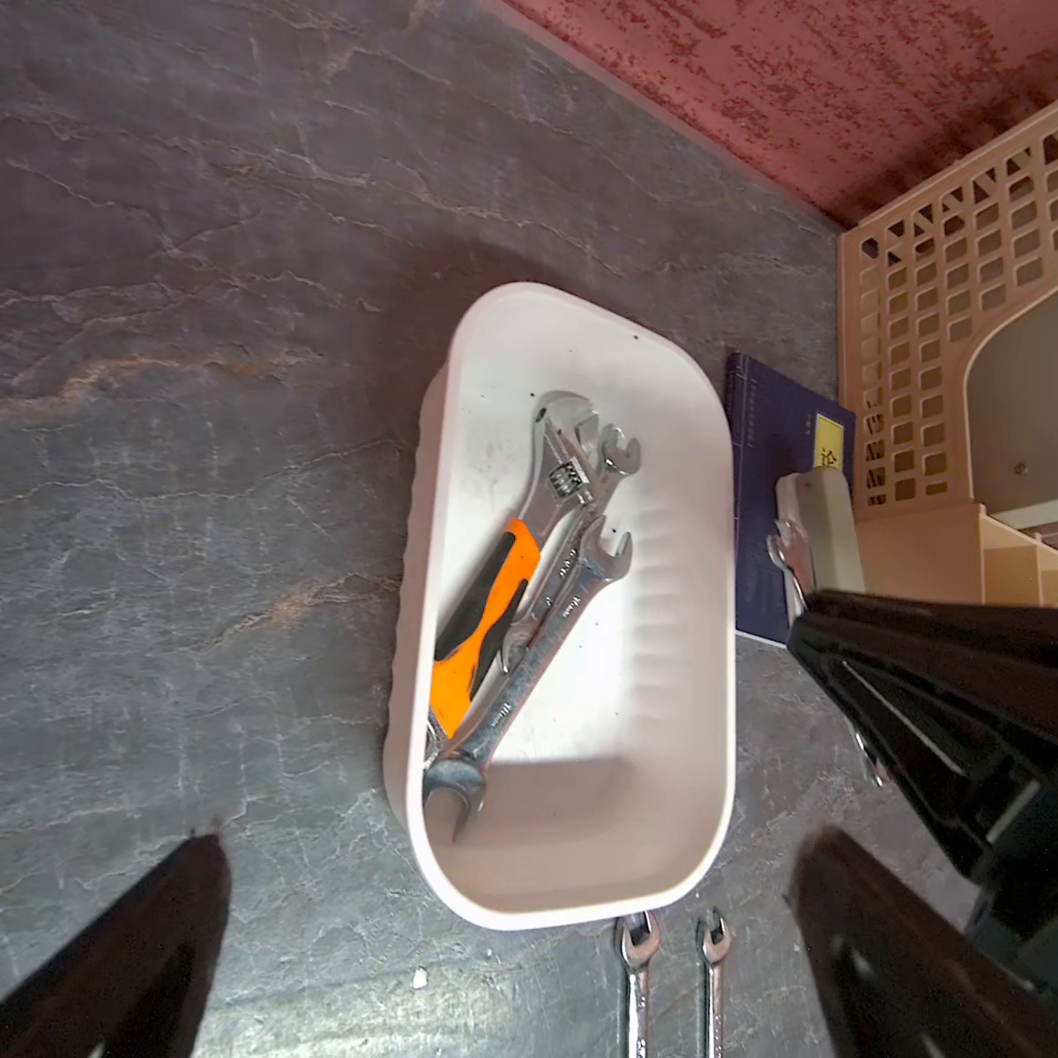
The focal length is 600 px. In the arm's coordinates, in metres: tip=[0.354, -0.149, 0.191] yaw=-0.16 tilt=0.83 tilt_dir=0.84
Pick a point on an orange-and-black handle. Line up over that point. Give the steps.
Orange-and-black handle: at (475, 629)
Going straight down, the gripper lands at: (290, 735)
Error right in the picture ≈ 0.078 m
Error up in the picture ≈ 0.041 m
Picture right, in the arm's axes = (cos(yaw), sin(yaw)) = (cos(-0.16), sin(-0.16)) = (0.987, -0.159)
Picture up, in the arm's axes = (-sin(yaw), cos(yaw)) = (0.159, 0.987)
Move = error right * picture right + error up * picture up = 0.078 * (0.987, -0.159) + 0.041 * (0.159, 0.987) = (0.084, 0.028) m
New position = tip + move = (0.354, -0.149) + (0.084, 0.028) = (0.438, -0.121) m
Length of the move = sqrt(0.084^2 + 0.028^2) = 0.089 m
Already lined up (within 0.02 m)? 0.089 >= 0.02, so no
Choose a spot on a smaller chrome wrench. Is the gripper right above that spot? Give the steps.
Smaller chrome wrench: at (639, 938)
Going straight down, the gripper lands at: (290, 735)
Error right in the picture ≈ 0.186 m
Error up in the picture ≈ -0.111 m
Picture right, in the arm's axes = (cos(yaw), sin(yaw)) = (cos(-0.16), sin(-0.16)) = (0.987, -0.159)
Picture up, in the arm's axes = (-sin(yaw), cos(yaw)) = (0.159, 0.987)
Move = error right * picture right + error up * picture up = 0.186 * (0.987, -0.159) + (-0.111) * (0.159, 0.987) = (0.166, -0.139) m
New position = tip + move = (0.354, -0.149) + (0.166, -0.139) = (0.520, -0.288) m
Length of the move = sqrt(0.166^2 + (-0.139)^2) = 0.217 m
Lined up (within 0.02 m)? 0.217 >= 0.02, so no
